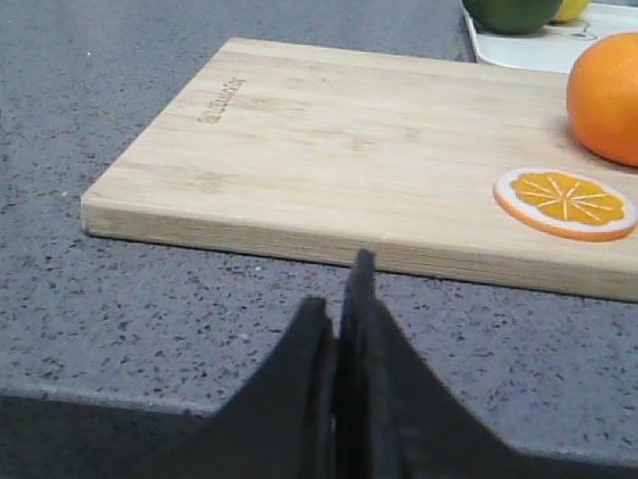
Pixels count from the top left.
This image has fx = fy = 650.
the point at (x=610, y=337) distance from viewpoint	22.9 cm.
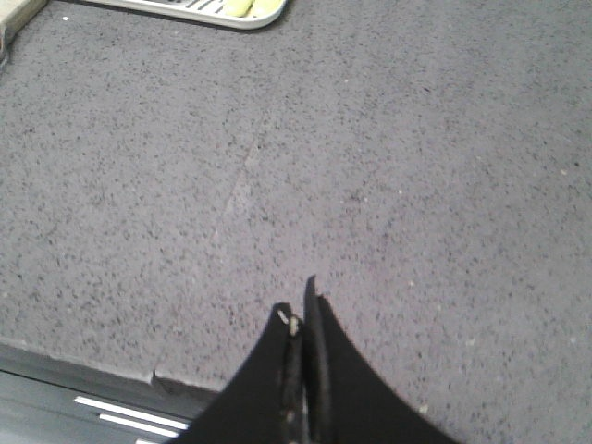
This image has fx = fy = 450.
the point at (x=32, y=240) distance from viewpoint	29.0 cm.
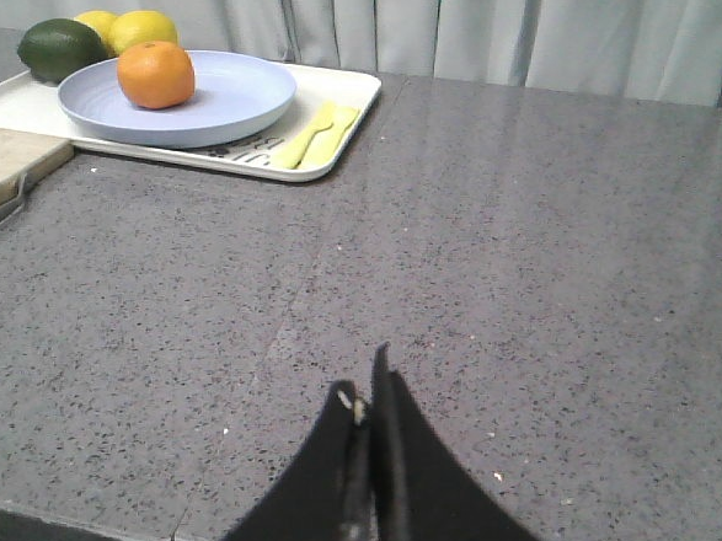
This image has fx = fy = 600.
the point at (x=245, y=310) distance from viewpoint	37.6 cm.
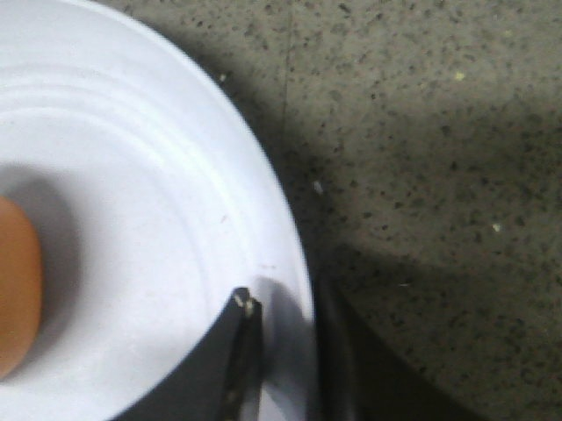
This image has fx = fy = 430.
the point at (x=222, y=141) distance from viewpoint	12.1 cm.
